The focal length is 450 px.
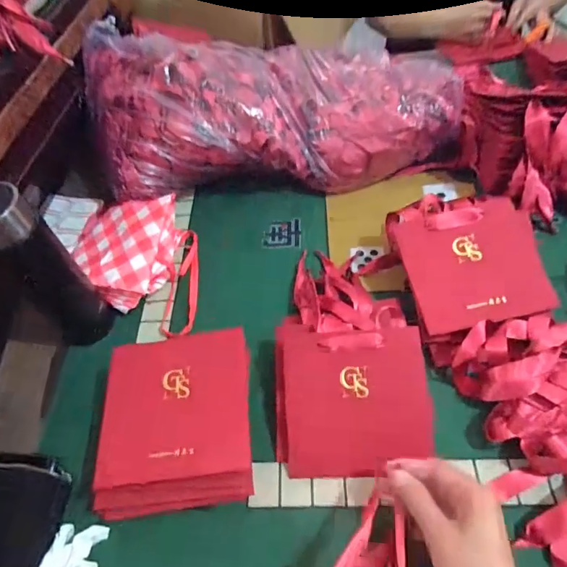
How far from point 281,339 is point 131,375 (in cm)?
15.3

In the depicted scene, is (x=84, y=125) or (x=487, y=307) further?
(x=84, y=125)

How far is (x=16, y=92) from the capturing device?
0.497 meters

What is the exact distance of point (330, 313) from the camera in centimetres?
49.1

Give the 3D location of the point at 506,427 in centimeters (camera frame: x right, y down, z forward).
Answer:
(20.9, 13.4, 41.7)

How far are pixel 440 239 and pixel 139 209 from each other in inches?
15.11

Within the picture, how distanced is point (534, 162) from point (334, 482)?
0.457m

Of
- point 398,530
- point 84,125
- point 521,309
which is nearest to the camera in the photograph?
point 398,530

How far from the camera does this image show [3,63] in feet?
1.578

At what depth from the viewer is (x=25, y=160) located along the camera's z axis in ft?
1.695

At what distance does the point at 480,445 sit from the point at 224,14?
1.220 metres

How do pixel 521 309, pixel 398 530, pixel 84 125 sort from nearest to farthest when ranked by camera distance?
pixel 398 530 < pixel 521 309 < pixel 84 125

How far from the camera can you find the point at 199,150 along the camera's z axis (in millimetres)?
605

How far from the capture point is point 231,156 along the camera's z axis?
2.002ft

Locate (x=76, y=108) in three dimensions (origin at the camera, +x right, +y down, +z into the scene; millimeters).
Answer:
(-309, -260, 664)

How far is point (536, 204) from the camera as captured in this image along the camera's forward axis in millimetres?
575

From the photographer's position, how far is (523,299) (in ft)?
1.552

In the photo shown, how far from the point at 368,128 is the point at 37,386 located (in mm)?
525

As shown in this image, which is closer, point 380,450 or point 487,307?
point 380,450

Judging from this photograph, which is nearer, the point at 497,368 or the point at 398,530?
the point at 398,530

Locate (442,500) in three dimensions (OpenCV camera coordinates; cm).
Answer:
(12.5, 17.2, 35.2)

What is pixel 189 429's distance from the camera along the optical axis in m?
0.428

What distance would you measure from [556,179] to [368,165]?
24.0 centimetres
